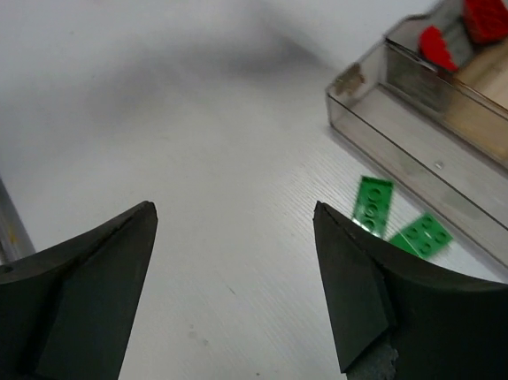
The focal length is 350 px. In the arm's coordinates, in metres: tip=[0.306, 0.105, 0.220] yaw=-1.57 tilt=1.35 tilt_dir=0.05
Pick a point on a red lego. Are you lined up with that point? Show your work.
Red lego: at (489, 22)
Spot straight below the gripper: (294, 284)
Offset right in the picture ≈ 0.220 m
Offset up in the picture ≈ 0.247 m
Picture right, in the arm's axes = (cos(yaw), sin(yaw)) = (cos(-1.57), sin(-1.57)) = (0.001, -1.000)
Picture up, in the arm's axes = (-sin(yaw), cos(yaw)) = (1.000, 0.001)
Move = offset right × picture right + offset up × picture up = 0.220 × (0.001, -1.000) + 0.247 × (1.000, 0.001) = (0.247, -0.220) m
New position = tip + move = (0.306, 0.105) + (0.247, -0.220) = (0.553, -0.115) m
Distance to move = √(0.247² + (-0.220)²) = 0.331 m
Lined up (within 0.02 m)? 0.331 ≥ 0.02, so no
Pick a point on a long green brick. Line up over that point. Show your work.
Long green brick: at (375, 192)
Spot straight below the gripper: (294, 284)
Offset right in the picture ≈ 0.084 m
Offset up in the picture ≈ 0.082 m
Picture right, in the arm's axes = (cos(yaw), sin(yaw)) = (cos(-1.57), sin(-1.57)) = (0.001, -1.000)
Picture up, in the arm's axes = (-sin(yaw), cos(yaw)) = (1.000, 0.001)
Move = offset right × picture right + offset up × picture up = 0.084 × (0.001, -1.000) + 0.082 × (1.000, 0.001) = (0.082, -0.084) m
New position = tip + move = (0.306, 0.105) + (0.082, -0.084) = (0.388, 0.021) m
Distance to move = √(0.082² + (-0.084)²) = 0.117 m
Lined up already (within 0.02 m)? 0.117 ≥ 0.02, so no
